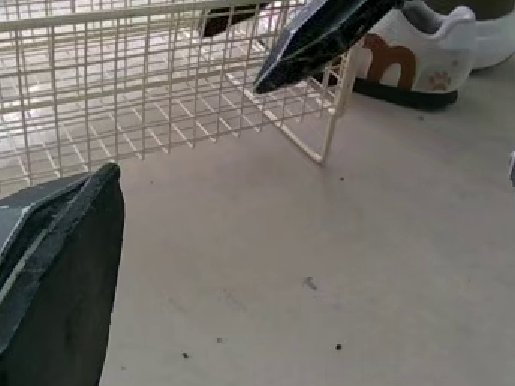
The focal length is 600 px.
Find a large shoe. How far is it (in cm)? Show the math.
Pixel: (418, 56)
Edges: (408, 105), (423, 4)
Apparent size = √((423 - 408)² + (105 - 4)²) = 102 px
Real size ≈ 7.2 cm
Depth = focal length · real size / apparent size = 600 · 7.2 / 102 = 42.4 cm
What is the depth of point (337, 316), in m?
0.245
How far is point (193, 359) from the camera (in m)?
0.219
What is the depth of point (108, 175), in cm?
9.3
